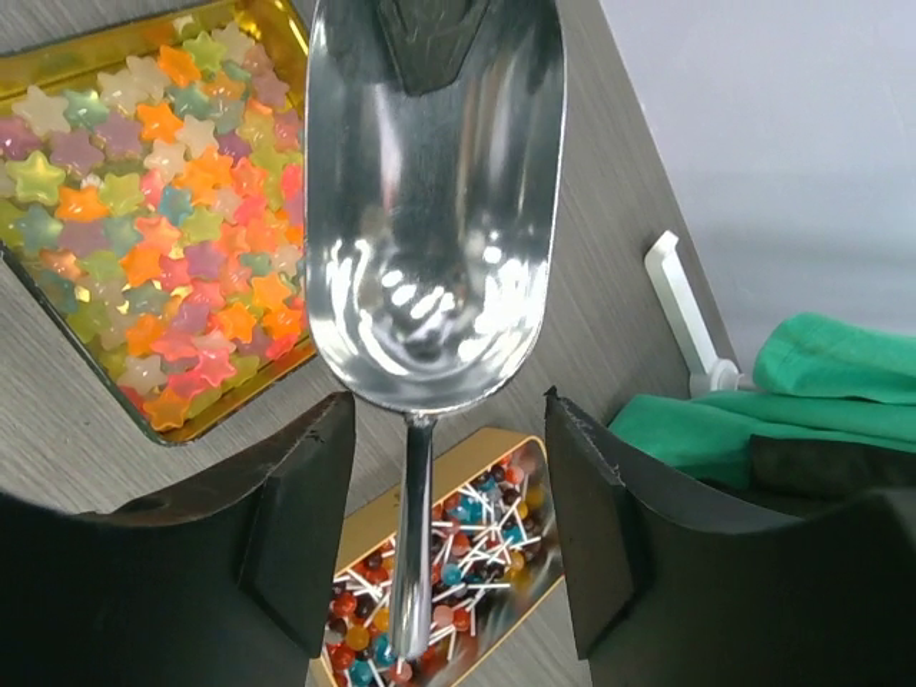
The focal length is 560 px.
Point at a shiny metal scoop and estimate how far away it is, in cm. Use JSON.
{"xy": [434, 185], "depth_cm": 13.7}
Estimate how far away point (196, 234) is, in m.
0.293
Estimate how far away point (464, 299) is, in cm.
14.2
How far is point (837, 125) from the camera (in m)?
0.454
